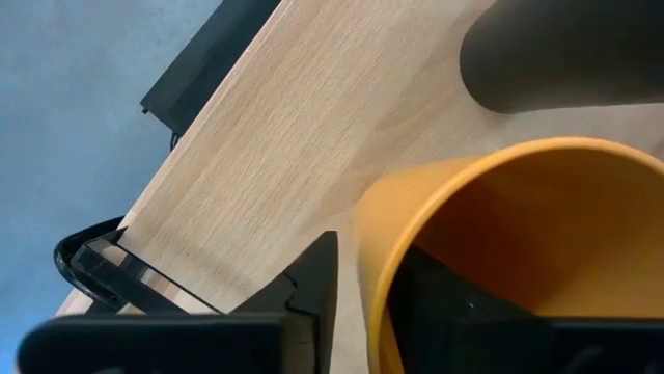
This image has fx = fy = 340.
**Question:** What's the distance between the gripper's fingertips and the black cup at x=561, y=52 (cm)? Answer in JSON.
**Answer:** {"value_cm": 9.7}

